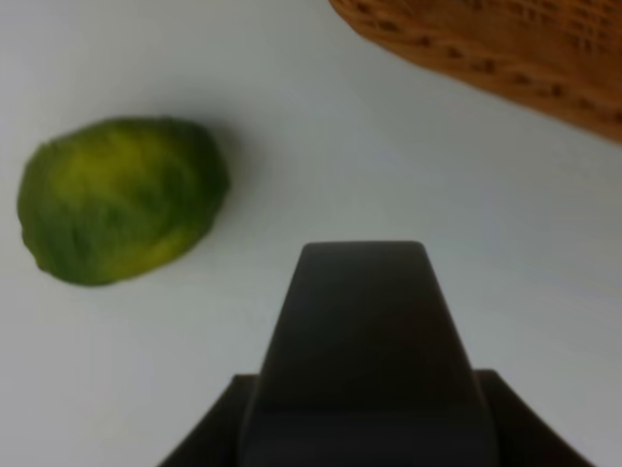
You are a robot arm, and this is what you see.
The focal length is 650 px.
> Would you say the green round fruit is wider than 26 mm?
yes
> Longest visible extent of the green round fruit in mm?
84 mm
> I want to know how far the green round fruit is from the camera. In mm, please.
238 mm
